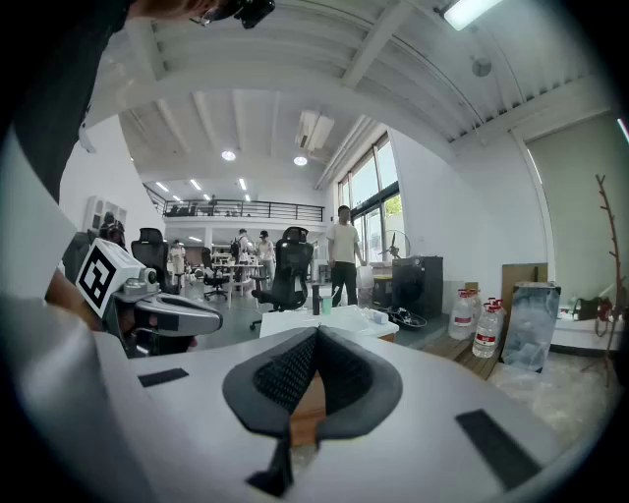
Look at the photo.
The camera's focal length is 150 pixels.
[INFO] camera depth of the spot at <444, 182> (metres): 1.99
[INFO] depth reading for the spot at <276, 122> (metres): 4.23
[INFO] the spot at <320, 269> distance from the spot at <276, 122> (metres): 6.38
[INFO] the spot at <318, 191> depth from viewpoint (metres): 7.45
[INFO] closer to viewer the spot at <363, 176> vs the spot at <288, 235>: spot at <288, 235>
